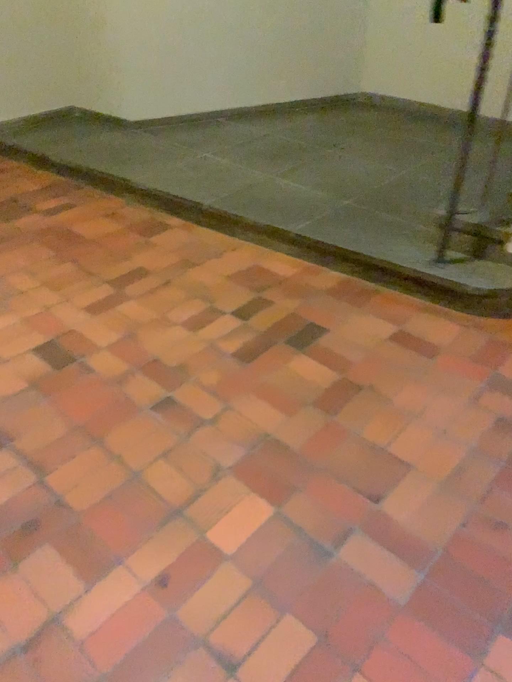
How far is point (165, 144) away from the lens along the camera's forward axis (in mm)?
3791

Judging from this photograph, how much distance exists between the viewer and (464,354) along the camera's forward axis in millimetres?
2205

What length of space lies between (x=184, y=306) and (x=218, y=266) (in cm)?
37

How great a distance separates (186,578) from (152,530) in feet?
0.59

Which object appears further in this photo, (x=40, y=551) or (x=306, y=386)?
(x=306, y=386)

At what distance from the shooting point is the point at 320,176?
10.9 feet

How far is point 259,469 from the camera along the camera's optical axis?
5.78 feet

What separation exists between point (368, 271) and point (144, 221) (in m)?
1.31

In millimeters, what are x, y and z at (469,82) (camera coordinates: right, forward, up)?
(1511, 3982, 1772)

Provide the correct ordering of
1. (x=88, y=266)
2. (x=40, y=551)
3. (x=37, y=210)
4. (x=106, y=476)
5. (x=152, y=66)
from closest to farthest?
1. (x=40, y=551)
2. (x=106, y=476)
3. (x=88, y=266)
4. (x=37, y=210)
5. (x=152, y=66)

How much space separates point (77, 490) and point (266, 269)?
4.73ft

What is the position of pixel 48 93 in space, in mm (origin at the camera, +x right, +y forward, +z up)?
(-1504, 4105, 1749)

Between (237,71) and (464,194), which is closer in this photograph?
(464,194)

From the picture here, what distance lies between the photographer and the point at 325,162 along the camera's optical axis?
350 centimetres

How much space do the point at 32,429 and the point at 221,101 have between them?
10.0 feet

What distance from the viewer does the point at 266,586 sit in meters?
1.45

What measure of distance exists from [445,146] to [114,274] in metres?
2.40

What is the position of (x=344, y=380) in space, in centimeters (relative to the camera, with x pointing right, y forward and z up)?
(33, 208, -17)

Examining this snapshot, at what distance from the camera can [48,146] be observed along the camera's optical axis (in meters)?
3.81

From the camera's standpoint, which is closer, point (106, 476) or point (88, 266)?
point (106, 476)

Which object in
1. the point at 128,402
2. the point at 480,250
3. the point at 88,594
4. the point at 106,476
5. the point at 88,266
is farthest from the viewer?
the point at 88,266

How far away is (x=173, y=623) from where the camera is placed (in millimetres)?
1369

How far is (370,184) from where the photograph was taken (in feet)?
10.6
